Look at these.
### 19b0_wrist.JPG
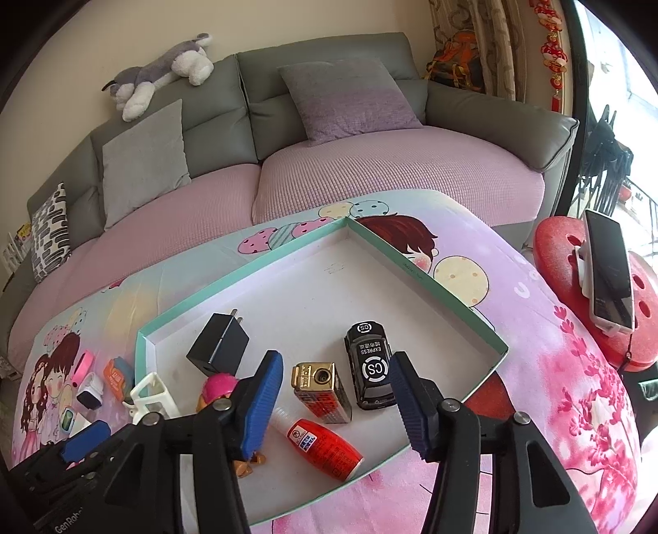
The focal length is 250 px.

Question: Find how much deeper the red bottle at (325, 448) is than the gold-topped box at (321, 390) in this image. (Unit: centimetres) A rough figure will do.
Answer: 3 cm

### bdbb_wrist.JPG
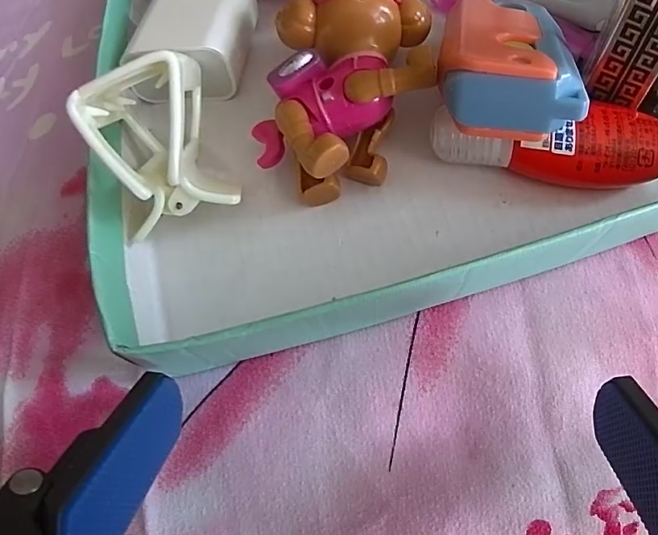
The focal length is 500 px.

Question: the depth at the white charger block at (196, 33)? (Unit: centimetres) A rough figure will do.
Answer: 15 cm

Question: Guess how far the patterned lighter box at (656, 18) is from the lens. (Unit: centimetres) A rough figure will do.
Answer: 10 cm

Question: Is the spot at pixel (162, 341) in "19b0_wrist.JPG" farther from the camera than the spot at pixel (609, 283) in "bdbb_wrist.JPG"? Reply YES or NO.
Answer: YES

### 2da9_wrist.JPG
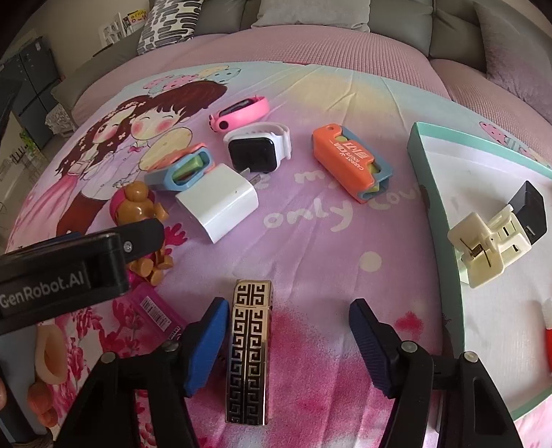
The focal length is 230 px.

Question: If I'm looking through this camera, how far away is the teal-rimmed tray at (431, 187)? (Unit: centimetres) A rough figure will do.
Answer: 12 cm

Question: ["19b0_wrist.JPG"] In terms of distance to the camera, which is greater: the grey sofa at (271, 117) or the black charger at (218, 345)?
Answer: The grey sofa

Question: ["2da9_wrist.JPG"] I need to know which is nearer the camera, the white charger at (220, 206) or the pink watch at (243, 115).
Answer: The white charger

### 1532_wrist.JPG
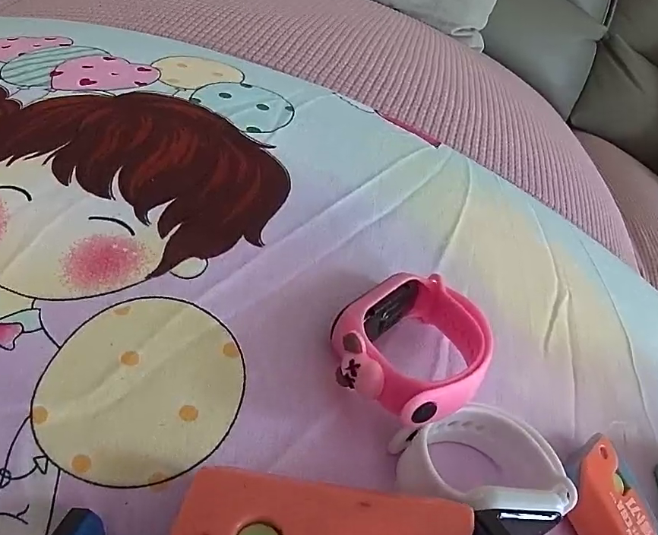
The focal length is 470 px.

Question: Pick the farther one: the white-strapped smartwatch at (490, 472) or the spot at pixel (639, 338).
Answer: The spot at pixel (639, 338)

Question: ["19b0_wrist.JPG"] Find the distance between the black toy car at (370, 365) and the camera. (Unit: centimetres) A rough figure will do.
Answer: 17 cm

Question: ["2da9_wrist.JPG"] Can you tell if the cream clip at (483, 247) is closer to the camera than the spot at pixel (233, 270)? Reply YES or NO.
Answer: YES

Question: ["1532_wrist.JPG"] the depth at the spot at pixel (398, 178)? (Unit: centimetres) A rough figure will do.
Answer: 25 cm

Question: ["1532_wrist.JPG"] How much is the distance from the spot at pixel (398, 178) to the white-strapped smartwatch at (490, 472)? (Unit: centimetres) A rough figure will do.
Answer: 16 cm

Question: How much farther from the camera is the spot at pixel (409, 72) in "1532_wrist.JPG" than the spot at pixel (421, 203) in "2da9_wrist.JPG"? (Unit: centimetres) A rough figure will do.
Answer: 28 cm

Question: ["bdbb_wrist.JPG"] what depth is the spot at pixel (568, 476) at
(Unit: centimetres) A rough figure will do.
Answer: 11 cm

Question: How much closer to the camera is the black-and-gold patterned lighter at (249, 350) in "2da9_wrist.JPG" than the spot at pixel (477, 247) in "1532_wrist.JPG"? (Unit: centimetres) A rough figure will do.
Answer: 14 cm

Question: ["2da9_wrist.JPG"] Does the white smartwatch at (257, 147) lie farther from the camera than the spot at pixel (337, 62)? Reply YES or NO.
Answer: NO

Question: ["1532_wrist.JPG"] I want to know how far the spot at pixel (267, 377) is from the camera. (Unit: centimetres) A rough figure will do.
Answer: 14 cm

